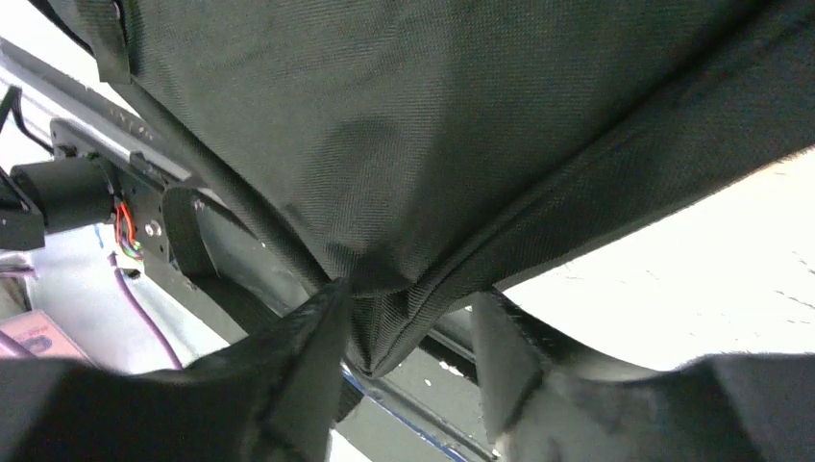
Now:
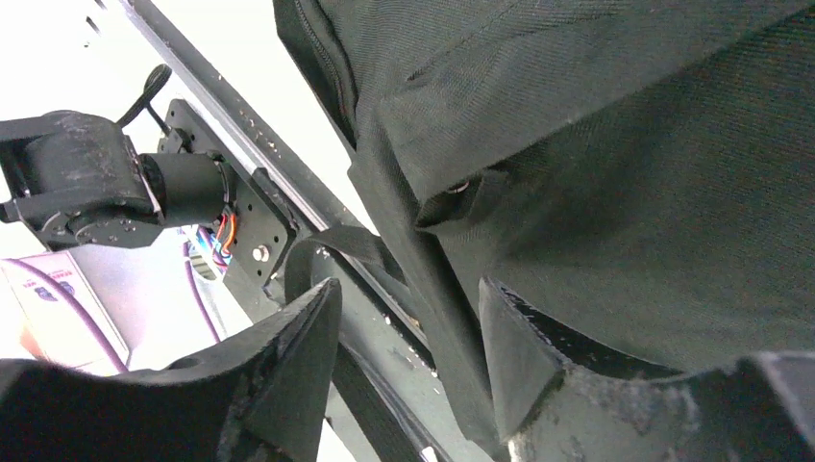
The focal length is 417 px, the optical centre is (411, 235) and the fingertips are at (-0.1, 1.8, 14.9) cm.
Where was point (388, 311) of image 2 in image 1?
[262, 235]
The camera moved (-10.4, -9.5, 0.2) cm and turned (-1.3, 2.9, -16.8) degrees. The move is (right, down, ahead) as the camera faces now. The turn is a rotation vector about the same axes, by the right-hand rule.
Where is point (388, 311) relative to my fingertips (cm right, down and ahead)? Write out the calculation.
Same point in image 1: (262, 235)
Lens distortion: small
Corrected for the turn = (262, 235) rotated by (1.3, -2.9, 16.8) degrees = (246, 178)
Shift in x = 246 − 388 = -142 px
Pixels from centre = 246 − 411 = -165 px
Depth = (focal length × move right − pixels from centre × move ahead) / shift = (417 × (-10.4) − (-165) × 0.2) / (-142) = (-4336.8 − (-33)) / (-142) = -4303.8 / (-142) = 30.3 cm
Right of the camera = (x − centre x) × depth / focal length = (388 − 411) × 30.3 / 417 = -1.7 cm
Down from the camera = (y − centre y) × depth / focal length = (311 − 235) × 30.3 / 417 = 5.5 cm
Offset = (right, down, depth) − fingertips = (-1.7, 5.5, 30.3) − (-0.1, 1.8, 14.9) = (-1.6, 3.7, 15.4) cm
Between the fingers? no
